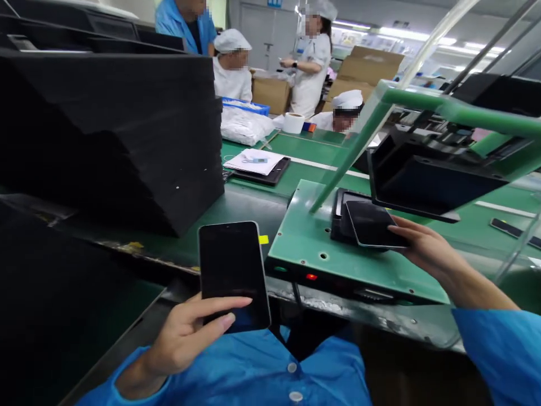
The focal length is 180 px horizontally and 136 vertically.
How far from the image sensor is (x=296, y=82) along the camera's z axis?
5.738ft

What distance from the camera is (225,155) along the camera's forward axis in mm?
715

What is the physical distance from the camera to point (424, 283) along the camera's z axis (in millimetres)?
283

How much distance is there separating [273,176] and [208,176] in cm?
27.3

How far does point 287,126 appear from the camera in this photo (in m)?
1.043

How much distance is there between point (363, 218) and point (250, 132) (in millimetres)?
668

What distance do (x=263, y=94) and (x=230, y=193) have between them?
1.675m

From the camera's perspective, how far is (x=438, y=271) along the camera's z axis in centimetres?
23.6

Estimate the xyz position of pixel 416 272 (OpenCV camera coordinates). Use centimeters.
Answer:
(25.3, 15.8, 29.3)

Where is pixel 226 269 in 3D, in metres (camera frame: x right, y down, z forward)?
(-0.054, 0.109, 0.217)

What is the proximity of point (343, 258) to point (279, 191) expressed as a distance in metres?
0.361

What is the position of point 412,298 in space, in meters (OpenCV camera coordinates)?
(0.250, 0.223, 0.297)

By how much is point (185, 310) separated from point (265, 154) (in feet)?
2.277

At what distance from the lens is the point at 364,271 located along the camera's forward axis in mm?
290

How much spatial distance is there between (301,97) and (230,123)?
58.84 inches

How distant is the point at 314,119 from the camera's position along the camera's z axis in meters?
1.362

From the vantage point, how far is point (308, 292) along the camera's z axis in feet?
1.172

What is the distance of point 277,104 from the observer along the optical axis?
5.657 feet
